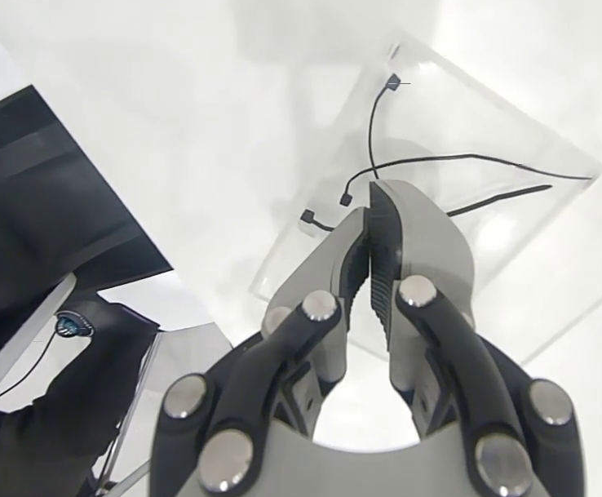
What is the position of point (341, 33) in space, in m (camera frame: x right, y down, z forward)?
(0.014, -0.073, 0.114)

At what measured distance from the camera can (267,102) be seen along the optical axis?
13.4cm

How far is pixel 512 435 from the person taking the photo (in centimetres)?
5.9

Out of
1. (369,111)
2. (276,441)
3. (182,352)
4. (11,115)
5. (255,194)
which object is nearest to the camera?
(276,441)

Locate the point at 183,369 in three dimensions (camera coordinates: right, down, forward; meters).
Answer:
(-0.386, 0.403, 1.413)

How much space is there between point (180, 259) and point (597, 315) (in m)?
0.194

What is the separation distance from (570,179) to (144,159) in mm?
170

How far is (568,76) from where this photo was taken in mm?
99

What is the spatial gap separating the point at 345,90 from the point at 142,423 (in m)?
1.813

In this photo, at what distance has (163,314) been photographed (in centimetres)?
73.1

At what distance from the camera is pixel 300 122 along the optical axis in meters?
0.135

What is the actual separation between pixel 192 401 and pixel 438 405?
1.90 inches

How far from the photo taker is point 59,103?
6.27 inches

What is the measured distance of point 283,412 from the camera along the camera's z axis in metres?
0.079

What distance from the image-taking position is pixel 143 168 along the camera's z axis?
16.6 cm

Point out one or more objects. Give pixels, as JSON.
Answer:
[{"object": "thin black zip tie", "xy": [371, 126]}, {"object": "clear plastic tray", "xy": [589, 241]}]

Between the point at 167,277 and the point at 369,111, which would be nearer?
the point at 369,111

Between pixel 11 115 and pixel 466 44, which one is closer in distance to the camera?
pixel 466 44
